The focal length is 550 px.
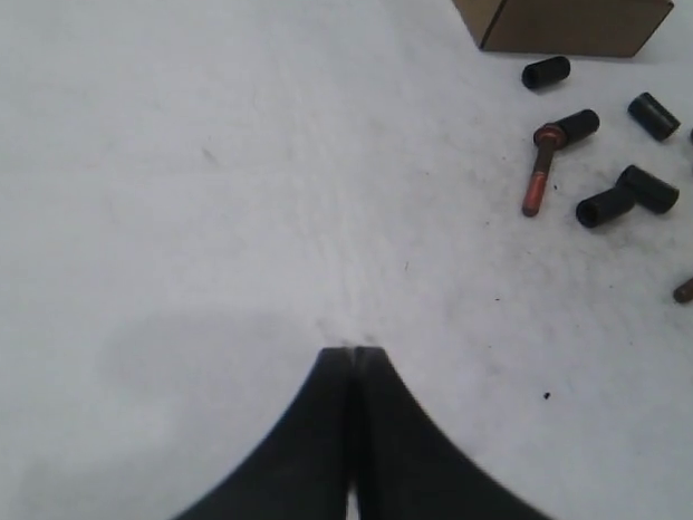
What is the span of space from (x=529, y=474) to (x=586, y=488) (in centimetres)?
2.6

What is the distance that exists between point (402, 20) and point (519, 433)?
29.2cm

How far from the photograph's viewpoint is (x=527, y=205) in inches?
12.28

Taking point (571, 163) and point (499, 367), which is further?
point (571, 163)

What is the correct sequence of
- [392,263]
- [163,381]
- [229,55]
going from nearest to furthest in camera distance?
[163,381] → [392,263] → [229,55]

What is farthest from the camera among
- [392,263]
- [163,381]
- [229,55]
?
[229,55]

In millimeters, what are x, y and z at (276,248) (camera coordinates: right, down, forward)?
(-34, -6, 263)

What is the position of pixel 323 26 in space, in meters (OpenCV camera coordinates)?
(-0.016, -0.158, 0.368)

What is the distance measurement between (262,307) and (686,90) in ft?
1.266

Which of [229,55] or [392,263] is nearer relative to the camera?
[392,263]

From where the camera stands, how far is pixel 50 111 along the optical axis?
27.6cm

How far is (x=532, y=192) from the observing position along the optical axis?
0.316 metres

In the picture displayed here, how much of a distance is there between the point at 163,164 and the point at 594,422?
0.237 m

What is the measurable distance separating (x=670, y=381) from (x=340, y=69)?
0.834ft

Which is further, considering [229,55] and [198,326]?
[229,55]

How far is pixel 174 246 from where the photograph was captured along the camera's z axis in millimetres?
251

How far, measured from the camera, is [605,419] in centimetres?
25.8

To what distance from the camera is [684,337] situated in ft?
0.967

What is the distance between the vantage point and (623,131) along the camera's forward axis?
1.252ft

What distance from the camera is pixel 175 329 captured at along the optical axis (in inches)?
9.07

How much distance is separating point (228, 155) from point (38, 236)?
0.096 metres

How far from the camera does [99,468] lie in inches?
7.79

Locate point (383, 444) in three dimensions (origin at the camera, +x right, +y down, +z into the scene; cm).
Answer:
(0.5, 2.7, 8.1)
